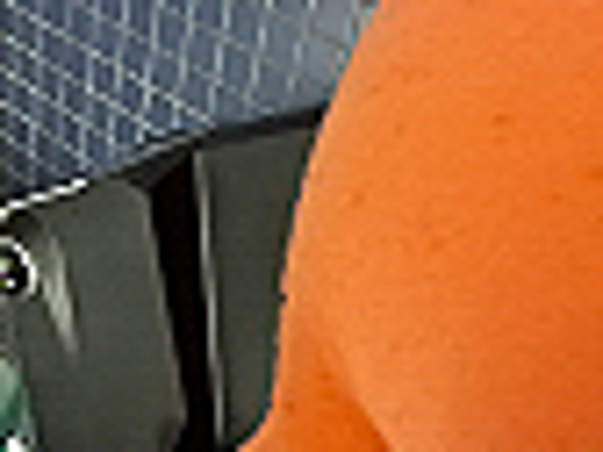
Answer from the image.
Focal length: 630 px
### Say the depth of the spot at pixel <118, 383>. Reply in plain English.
The camera is separated from the spot at pixel <118, 383> by 539 millimetres.

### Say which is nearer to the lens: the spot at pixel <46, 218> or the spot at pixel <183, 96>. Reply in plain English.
Comparing the spot at pixel <46, 218> with the spot at pixel <183, 96>, the nearer to the camera is the spot at pixel <46, 218>.

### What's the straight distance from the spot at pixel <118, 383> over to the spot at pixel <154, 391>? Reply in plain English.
The distance separating the spot at pixel <118, 383> and the spot at pixel <154, 391> is roughly 45 millimetres.

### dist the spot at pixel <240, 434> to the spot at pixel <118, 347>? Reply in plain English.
As the crow flies, the spot at pixel <240, 434> to the spot at pixel <118, 347> is 123 millimetres.

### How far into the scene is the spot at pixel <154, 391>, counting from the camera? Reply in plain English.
The spot at pixel <154, 391> sits 511 millimetres from the camera.

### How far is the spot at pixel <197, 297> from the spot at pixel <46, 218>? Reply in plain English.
The distance separating the spot at pixel <197, 297> and the spot at pixel <46, 218> is roughly 155 millimetres.

